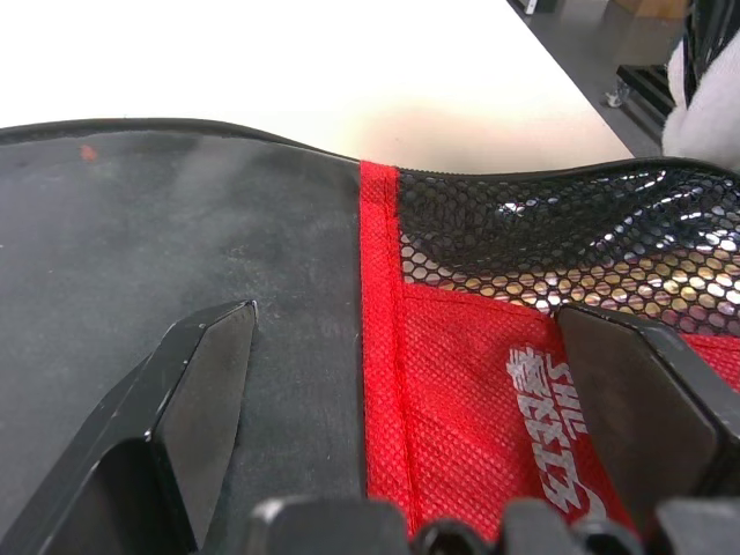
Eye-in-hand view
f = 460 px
[INFO] point (16, 242) z distance from camera: 11.5 centimetres
[INFO] point (105, 164) observed depth: 13.5 centimetres
[INFO] viewer distance to point (510, 402): 10.1 centimetres
[INFO] camera range gap point (590, 282) over point (591, 316): 2.9 centimetres
[INFO] point (194, 189) to point (510, 402) straight line: 10.4 centimetres
